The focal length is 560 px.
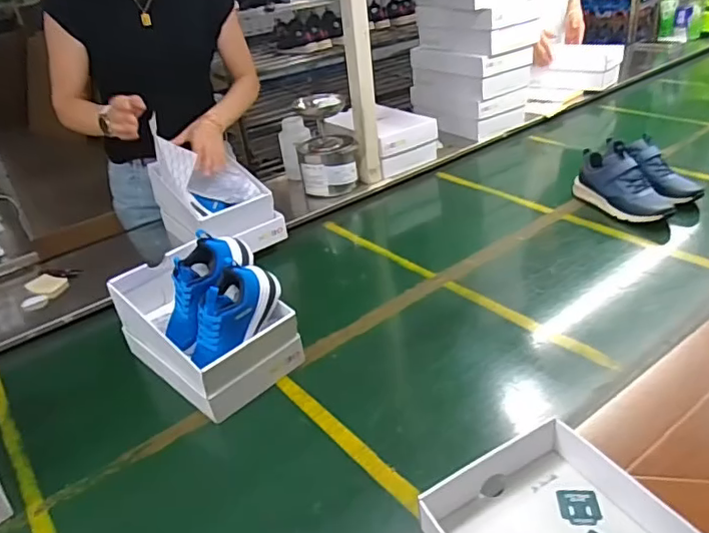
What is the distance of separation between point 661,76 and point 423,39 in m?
1.48

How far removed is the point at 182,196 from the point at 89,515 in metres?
0.59

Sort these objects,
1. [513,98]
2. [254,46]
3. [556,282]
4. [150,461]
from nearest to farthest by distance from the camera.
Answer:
1. [150,461]
2. [556,282]
3. [513,98]
4. [254,46]

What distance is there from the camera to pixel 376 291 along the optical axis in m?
1.46

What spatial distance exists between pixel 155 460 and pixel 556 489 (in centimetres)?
50.4

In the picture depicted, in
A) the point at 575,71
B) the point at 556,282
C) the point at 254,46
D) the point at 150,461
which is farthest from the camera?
the point at 254,46

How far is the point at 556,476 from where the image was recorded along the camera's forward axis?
605mm

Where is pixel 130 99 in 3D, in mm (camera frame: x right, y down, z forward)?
(-419, -312, 1048)

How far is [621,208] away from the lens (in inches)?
45.65

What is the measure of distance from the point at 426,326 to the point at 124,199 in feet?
2.76

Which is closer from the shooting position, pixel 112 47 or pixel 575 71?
pixel 112 47

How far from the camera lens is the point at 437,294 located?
974mm

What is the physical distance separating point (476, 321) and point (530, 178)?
58.23 inches

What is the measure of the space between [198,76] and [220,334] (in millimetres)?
755

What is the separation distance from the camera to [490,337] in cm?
90.5

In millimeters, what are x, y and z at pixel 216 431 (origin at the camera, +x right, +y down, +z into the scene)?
(-190, 228, 774)

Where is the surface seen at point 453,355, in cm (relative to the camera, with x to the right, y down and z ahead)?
(15.8, 14.2, 89.7)

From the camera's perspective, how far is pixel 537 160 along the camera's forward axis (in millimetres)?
2231

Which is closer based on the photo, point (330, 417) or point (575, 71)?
point (330, 417)

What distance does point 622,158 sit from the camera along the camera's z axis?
113.9 cm

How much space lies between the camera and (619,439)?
643 millimetres

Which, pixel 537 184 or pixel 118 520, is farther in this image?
pixel 537 184

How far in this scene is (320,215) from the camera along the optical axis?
53.20 inches
